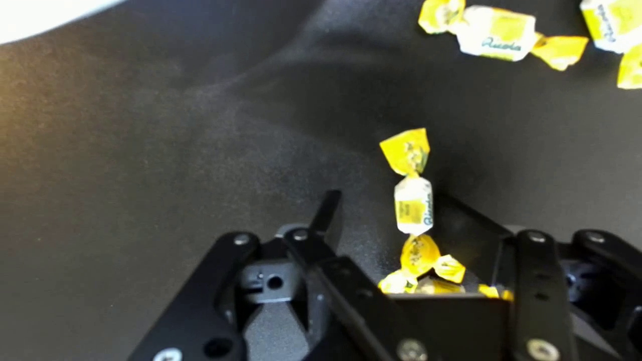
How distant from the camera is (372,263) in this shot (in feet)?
0.575

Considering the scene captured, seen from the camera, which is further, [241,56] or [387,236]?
[387,236]

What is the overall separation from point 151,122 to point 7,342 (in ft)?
0.529

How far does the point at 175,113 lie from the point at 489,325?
136 mm

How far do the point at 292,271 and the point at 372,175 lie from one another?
0.201 ft

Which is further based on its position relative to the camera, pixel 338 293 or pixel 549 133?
pixel 549 133

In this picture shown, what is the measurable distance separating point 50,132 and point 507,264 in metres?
0.184

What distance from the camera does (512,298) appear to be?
0.284 ft

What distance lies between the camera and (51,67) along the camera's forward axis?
0.149m

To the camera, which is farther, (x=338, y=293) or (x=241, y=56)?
(x=241, y=56)

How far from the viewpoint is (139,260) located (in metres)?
0.180

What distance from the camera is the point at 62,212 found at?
0.567 feet

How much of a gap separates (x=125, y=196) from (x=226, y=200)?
4.7 cm

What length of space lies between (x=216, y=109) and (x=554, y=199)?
5.87 inches

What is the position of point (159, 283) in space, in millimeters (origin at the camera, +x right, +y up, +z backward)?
(-82, -51, -185)

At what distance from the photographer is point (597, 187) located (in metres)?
0.157

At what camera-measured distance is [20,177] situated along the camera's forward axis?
0.167 meters

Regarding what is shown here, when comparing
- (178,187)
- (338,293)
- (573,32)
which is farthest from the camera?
(178,187)

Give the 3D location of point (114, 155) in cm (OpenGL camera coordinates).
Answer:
(-9.1, 1.1, -16.1)

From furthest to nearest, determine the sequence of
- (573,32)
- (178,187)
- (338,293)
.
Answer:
(178,187) → (573,32) → (338,293)

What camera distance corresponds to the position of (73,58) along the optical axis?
0.483 feet

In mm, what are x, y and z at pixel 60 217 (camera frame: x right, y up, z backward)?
(-124, -17, -174)

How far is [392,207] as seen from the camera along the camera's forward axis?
16.4 cm
